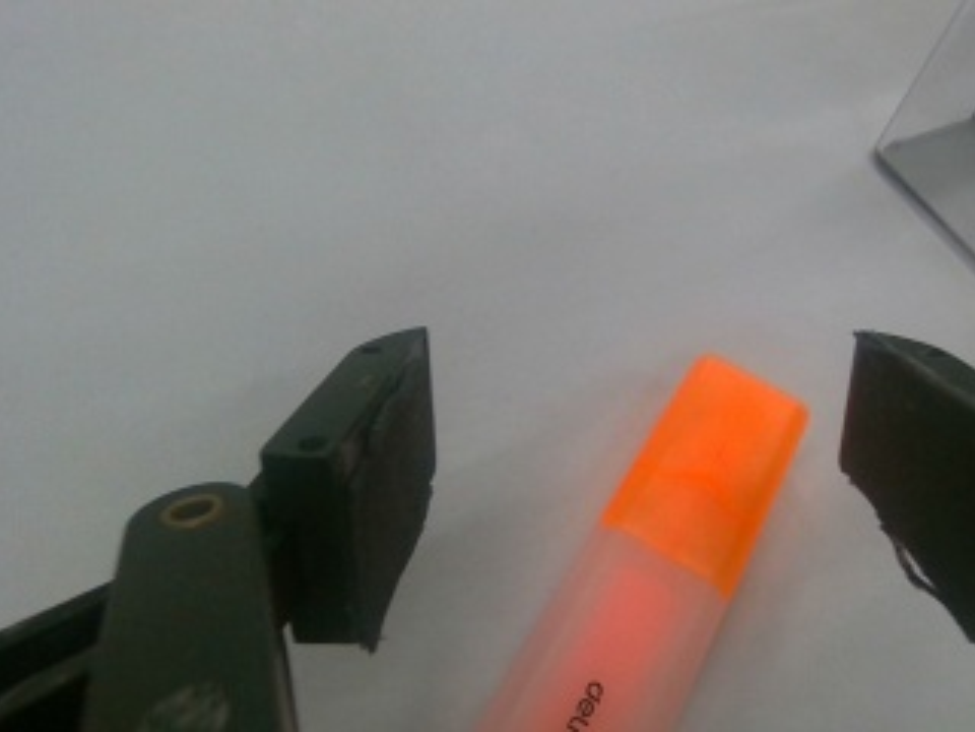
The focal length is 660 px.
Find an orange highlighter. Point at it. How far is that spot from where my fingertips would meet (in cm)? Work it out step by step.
Where the fingertips would meet: at (631, 377), depth ≈ 11.2 cm
Orange highlighter: at (601, 678), depth ≈ 9.5 cm
Forward = object depth - fingertip depth = 9.5 - 11.2 = -1.7 cm
Right of the fingertips ≈ -0.6 cm
Down from the fingertips ≈ 4.3 cm
Straight-line distance = sqrt(forward^2 + right^2 + down^2) = sqrt((-1.7)^2 + (-0.6)^2 + 4.3^2) = 4.7 cm
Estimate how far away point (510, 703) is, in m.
0.093
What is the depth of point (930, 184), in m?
0.180
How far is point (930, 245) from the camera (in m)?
0.172
